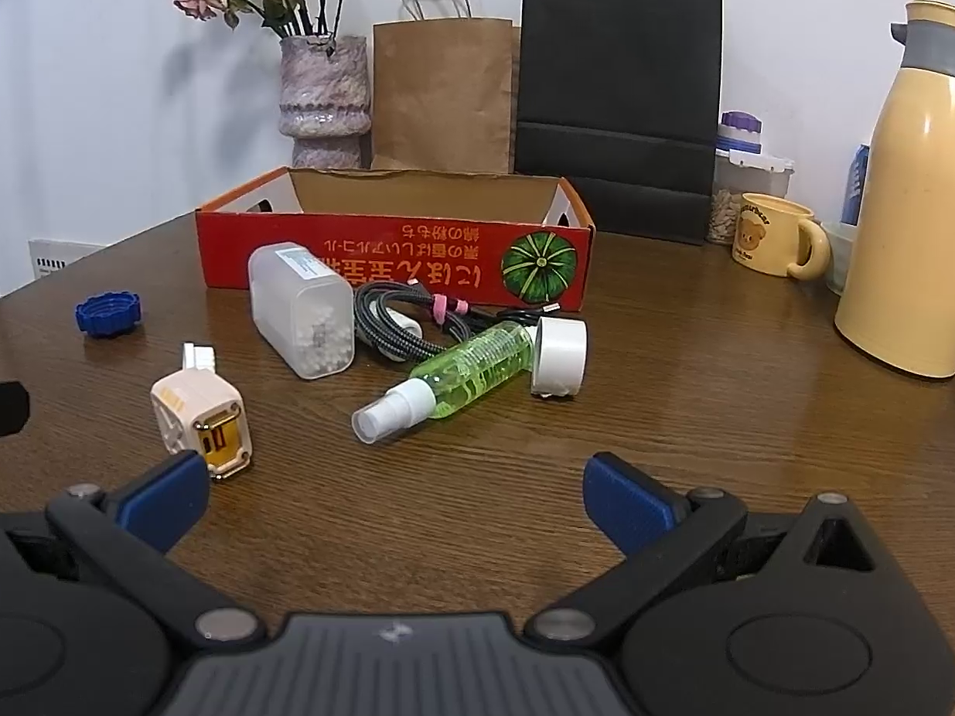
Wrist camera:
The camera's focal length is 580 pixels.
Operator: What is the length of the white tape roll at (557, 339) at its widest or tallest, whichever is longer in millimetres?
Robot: 45mm
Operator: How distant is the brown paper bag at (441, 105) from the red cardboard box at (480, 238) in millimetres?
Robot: 397mm
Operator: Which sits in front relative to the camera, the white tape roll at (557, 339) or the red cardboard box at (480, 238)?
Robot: the white tape roll
